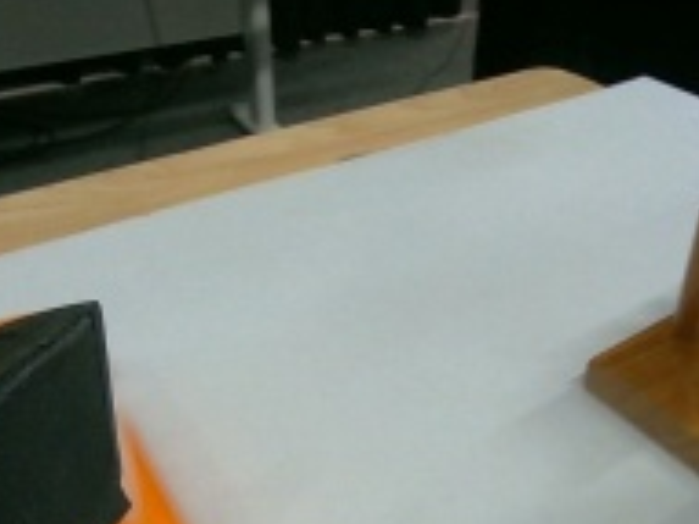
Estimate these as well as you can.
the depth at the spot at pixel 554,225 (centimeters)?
41.8 cm

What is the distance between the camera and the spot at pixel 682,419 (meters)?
0.272 m

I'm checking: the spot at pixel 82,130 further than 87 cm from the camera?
Yes

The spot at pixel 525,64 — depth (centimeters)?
151.2 cm

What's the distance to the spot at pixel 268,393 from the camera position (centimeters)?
30.8 cm

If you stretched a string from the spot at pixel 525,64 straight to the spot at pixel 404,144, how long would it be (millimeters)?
1103 mm

